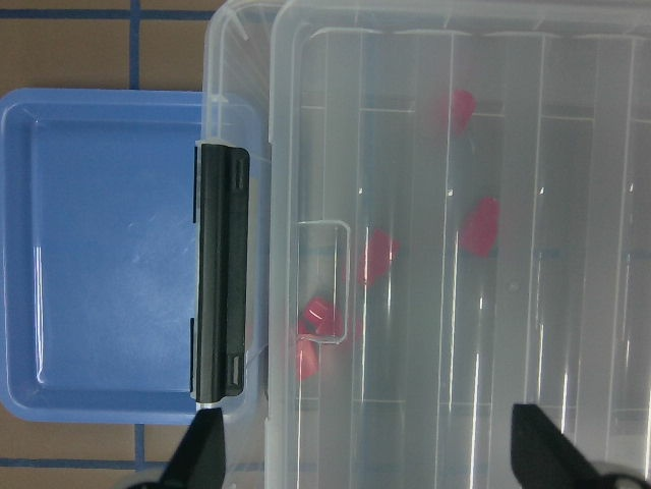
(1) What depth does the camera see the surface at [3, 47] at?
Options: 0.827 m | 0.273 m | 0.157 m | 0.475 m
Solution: 0.475 m
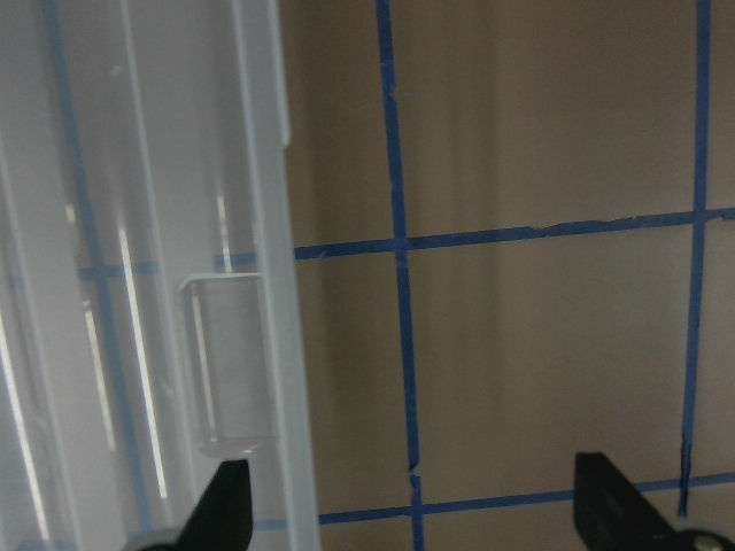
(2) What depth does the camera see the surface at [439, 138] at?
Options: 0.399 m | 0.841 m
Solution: 0.399 m
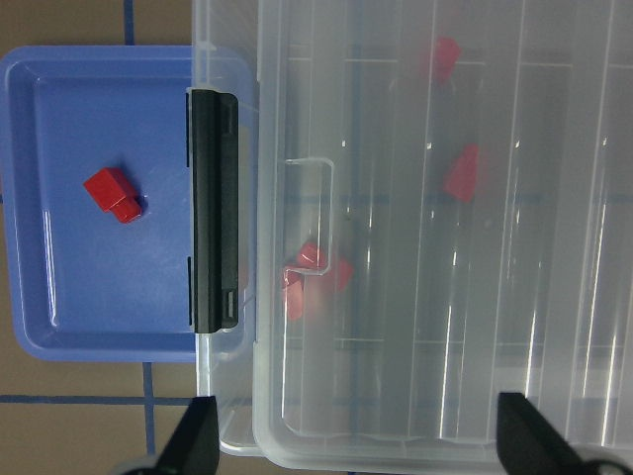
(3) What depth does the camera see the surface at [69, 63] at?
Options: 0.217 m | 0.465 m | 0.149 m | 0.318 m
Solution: 0.465 m
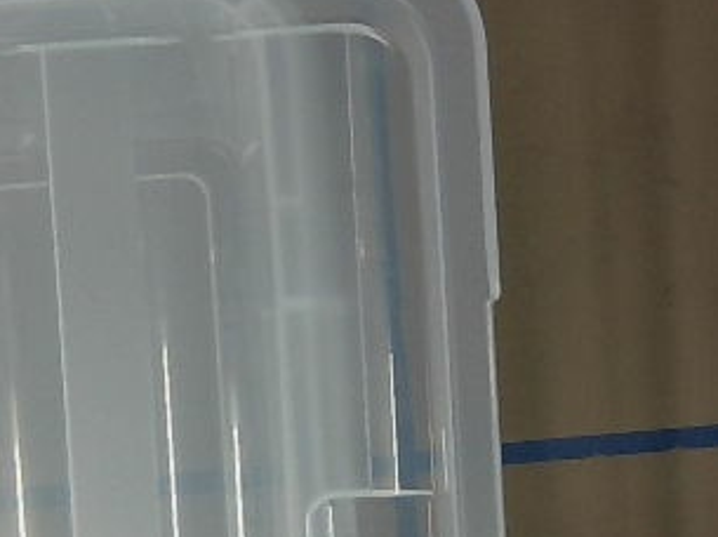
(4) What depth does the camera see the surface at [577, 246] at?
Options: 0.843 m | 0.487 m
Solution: 0.487 m
